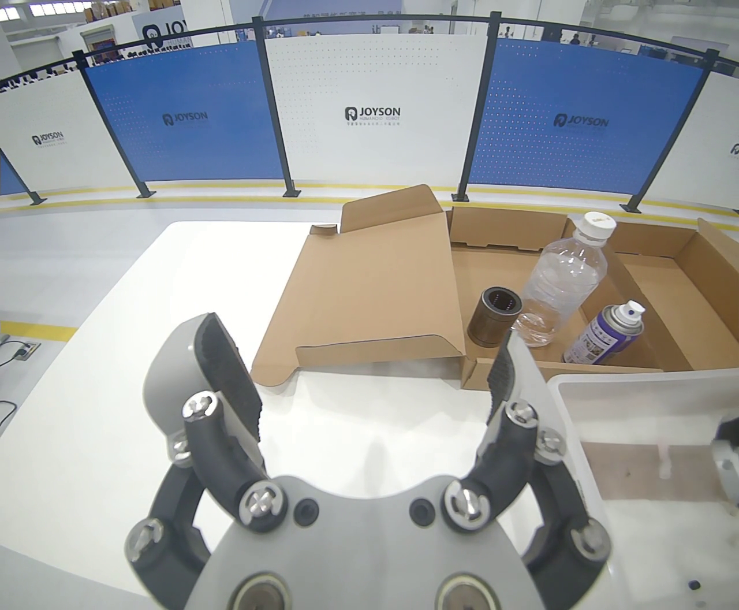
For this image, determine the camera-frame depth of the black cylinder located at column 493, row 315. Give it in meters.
0.334 meters
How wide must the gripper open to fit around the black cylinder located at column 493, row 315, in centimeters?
4.7 centimeters
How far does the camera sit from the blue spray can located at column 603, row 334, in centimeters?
29.3 centimeters
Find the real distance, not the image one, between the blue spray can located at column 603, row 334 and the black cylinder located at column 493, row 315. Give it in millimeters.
116 millimeters
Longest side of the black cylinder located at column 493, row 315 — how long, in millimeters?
83 millimeters
